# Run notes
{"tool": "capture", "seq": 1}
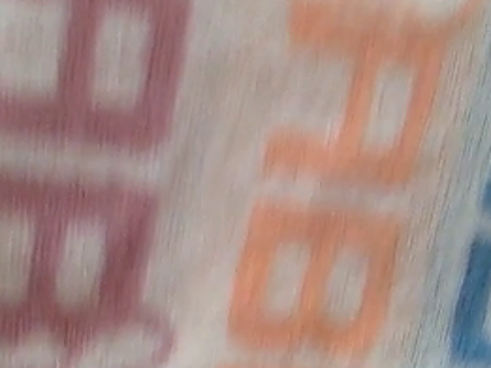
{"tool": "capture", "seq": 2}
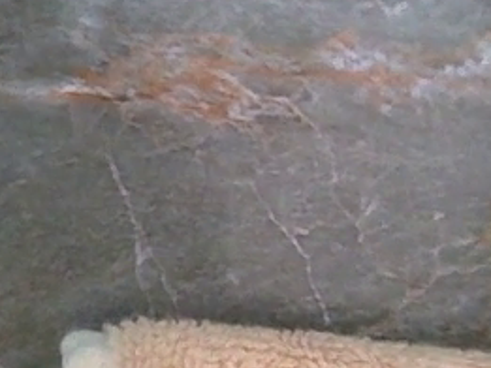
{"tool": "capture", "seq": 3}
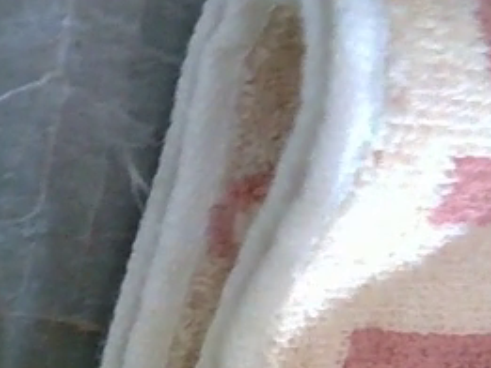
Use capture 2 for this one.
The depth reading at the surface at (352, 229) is 4 inches.
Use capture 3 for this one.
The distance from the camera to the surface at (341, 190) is 3 inches.
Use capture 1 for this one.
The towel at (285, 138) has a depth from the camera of 6 inches.
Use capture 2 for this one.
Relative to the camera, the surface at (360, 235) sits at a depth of 4 inches.
